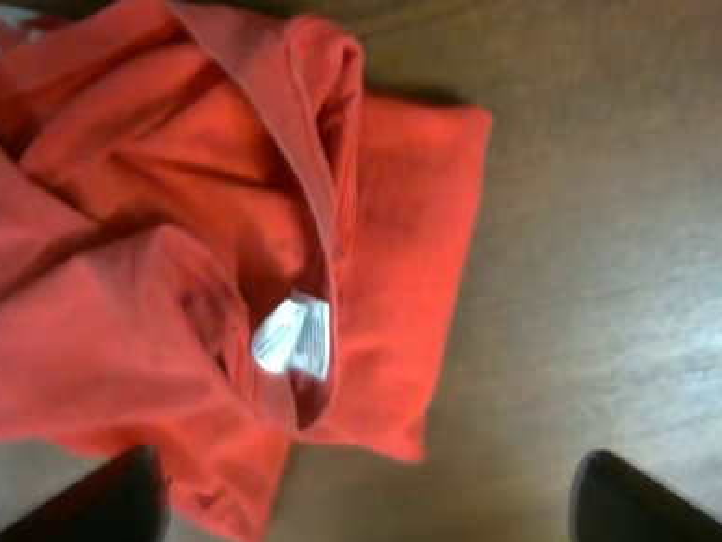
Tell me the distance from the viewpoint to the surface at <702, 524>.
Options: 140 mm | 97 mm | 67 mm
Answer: 67 mm
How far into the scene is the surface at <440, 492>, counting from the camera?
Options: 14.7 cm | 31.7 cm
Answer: 31.7 cm
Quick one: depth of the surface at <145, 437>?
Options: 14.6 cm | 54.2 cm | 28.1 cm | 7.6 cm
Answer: 28.1 cm
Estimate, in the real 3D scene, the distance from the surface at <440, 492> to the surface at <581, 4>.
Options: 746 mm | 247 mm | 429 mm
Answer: 247 mm
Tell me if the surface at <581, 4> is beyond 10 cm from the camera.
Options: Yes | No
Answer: Yes
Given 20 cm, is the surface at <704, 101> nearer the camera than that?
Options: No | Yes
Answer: No
